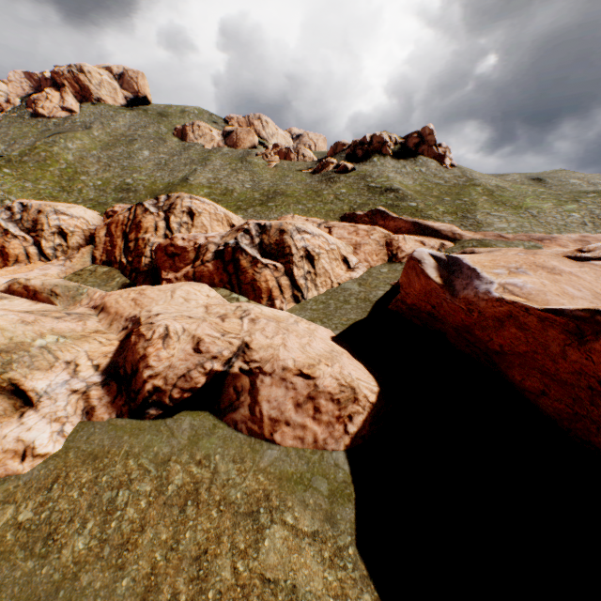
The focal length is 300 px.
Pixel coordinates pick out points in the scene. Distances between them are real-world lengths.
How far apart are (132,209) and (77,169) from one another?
42330 mm

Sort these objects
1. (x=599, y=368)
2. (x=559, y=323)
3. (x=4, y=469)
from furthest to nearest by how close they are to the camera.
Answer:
(x=4, y=469) → (x=559, y=323) → (x=599, y=368)

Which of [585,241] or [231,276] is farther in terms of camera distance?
[585,241]

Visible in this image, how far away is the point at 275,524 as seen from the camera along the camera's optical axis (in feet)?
37.3

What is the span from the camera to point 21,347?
52.2ft

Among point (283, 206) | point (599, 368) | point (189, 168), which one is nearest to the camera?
point (599, 368)

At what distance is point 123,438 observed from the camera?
14625 millimetres

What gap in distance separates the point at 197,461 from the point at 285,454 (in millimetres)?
4021

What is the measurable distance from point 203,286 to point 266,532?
58.2 feet

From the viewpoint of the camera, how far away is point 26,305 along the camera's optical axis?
80.3 ft

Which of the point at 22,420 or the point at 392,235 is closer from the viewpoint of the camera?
the point at 22,420

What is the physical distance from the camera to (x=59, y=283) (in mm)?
26484

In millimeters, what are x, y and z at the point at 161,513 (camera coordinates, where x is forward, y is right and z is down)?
(11875, -5511, 8405)

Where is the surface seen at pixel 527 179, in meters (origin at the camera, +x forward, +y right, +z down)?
(71.44, 53.91, -28.69)

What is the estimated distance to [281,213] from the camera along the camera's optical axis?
47.2 m

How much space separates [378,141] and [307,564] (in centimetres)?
7509

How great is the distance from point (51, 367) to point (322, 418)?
14.7 m

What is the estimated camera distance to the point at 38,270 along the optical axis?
102 ft

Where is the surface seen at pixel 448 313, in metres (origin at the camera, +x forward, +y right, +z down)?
(17.23, 8.48, 0.73)

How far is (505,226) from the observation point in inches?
1446

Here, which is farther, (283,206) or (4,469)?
(283,206)

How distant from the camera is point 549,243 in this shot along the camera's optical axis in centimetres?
3162

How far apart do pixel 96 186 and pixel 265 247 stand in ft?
177
